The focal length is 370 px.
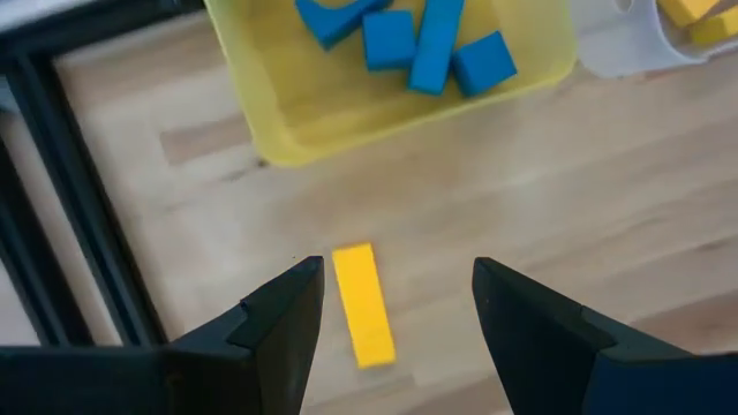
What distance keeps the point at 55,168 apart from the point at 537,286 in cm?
30.8

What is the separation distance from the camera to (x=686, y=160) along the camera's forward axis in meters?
0.278

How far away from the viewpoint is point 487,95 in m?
0.265

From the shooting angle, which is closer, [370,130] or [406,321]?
[370,130]

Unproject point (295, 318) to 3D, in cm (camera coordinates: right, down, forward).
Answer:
(-1.5, 2.2, 7.5)

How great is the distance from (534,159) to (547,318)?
0.748 ft

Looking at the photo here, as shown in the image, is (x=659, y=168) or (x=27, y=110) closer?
(x=27, y=110)

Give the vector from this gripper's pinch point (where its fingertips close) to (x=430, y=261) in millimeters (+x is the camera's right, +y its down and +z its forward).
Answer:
(35, 19, 173)

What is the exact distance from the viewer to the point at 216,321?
0.220 ft

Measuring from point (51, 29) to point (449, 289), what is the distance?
330mm

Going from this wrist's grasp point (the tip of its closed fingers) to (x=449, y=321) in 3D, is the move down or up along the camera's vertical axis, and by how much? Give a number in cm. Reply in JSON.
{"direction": "down", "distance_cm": 6.6}

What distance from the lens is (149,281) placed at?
27.8 centimetres

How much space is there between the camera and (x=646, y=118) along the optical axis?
273mm

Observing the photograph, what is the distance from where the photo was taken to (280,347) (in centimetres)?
6.7

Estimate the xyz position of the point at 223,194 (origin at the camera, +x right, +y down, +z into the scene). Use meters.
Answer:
(-0.108, -0.012, 0.272)

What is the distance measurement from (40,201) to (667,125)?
462 millimetres

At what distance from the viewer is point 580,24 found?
260 millimetres

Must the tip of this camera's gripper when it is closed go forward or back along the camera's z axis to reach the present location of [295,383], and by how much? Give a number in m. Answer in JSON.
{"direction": "back", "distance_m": 0.032}

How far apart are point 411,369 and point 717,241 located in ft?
0.848

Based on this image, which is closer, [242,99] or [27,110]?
[242,99]

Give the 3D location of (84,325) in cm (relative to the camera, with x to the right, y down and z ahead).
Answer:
(-21.4, 8.6, 27.6)

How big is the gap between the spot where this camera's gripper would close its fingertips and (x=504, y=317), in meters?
0.031

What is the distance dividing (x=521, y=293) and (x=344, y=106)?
0.697ft

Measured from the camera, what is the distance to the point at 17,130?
0.858 ft

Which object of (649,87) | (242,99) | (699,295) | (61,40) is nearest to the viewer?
(242,99)

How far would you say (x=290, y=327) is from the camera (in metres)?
0.072

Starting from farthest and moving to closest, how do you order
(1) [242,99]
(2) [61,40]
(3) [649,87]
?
(3) [649,87]
(2) [61,40]
(1) [242,99]
